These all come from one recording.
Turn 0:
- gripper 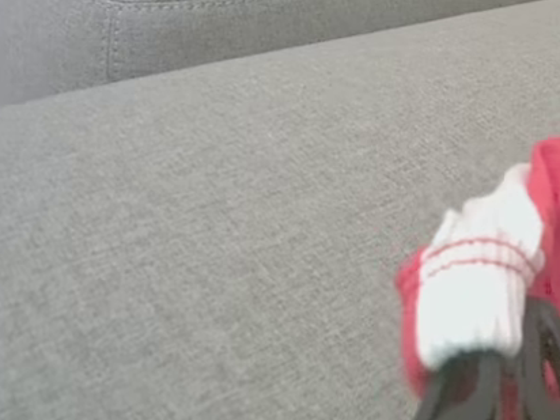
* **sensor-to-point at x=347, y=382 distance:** 16 centimeters
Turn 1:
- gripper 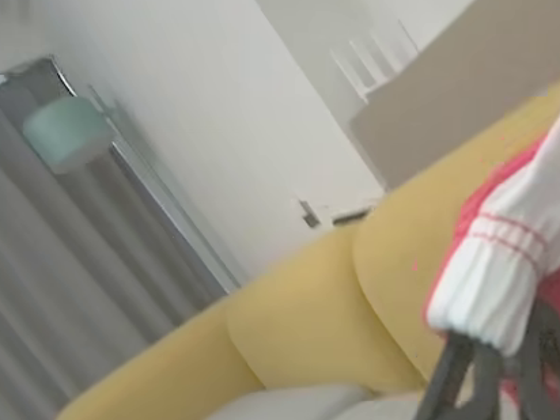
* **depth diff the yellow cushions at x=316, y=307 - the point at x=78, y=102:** -139 centimeters
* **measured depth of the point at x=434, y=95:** 140 centimeters
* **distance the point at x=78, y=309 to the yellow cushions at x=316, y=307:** 197 centimeters
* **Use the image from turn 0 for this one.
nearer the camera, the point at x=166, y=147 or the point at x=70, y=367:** The point at x=70, y=367
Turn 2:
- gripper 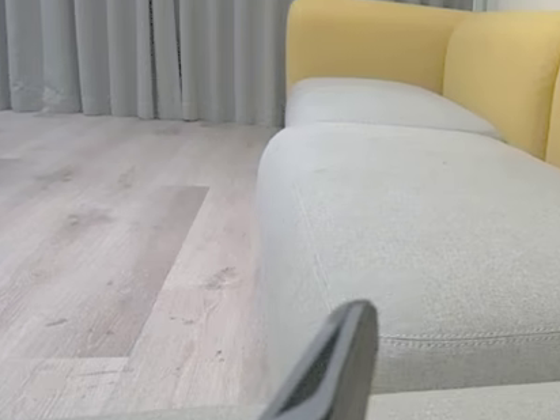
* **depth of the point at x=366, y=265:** 67 centimeters
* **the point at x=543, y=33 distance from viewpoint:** 166 centimeters
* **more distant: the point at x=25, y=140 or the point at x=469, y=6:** The point at x=469, y=6
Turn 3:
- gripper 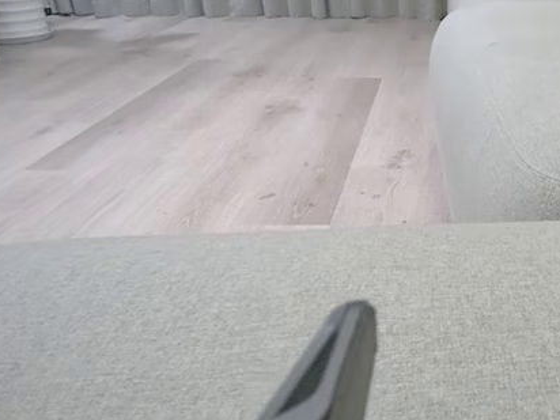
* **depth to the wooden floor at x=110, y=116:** 213 centimeters
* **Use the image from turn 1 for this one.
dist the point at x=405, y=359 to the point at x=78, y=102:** 205 centimeters
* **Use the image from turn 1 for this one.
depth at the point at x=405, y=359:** 146 centimeters
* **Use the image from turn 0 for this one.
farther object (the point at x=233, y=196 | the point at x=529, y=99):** The point at x=529, y=99
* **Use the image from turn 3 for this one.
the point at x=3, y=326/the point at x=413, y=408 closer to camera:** The point at x=413, y=408
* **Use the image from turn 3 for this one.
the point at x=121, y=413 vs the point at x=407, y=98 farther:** The point at x=407, y=98
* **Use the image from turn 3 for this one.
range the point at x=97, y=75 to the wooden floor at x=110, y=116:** 53 centimeters
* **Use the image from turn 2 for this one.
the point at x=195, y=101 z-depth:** 368 centimeters
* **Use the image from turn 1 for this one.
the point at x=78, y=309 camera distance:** 339 centimeters
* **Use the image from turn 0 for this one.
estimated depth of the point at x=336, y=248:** 20 centimeters
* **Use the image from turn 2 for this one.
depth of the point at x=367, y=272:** 66 centimeters
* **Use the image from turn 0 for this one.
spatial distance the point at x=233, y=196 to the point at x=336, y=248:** 4 centimeters
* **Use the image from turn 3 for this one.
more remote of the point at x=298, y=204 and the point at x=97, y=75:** The point at x=97, y=75
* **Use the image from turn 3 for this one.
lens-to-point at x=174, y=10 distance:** 382 centimeters
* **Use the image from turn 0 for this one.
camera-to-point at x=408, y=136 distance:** 25 centimeters
